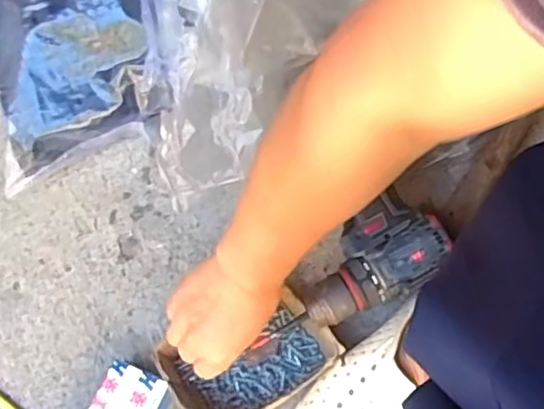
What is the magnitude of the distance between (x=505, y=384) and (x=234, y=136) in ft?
1.283

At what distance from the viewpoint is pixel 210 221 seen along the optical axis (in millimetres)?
659

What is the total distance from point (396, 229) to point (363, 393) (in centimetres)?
14.2

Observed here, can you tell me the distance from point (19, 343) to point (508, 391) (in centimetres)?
54.2

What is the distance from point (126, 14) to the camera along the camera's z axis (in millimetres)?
615

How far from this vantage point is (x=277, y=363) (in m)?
0.597

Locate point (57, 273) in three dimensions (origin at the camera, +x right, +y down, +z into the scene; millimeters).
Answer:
(-211, 68, 652)

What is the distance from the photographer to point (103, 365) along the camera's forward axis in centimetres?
62.3

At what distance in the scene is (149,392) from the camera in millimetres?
573

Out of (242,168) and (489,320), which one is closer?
(489,320)

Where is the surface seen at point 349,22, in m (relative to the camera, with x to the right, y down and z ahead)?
(0.038, -0.087, 0.307)

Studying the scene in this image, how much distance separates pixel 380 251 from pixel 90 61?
32.9cm

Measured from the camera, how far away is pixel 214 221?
25.94 inches

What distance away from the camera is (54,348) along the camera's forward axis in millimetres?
629

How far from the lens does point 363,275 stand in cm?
54.3

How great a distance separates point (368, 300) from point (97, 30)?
35.7 cm

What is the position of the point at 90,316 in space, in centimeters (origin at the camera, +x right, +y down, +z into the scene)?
(-17.5, 10.9, 63.7)

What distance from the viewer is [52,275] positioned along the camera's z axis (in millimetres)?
652

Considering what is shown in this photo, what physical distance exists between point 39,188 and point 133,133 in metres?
0.112
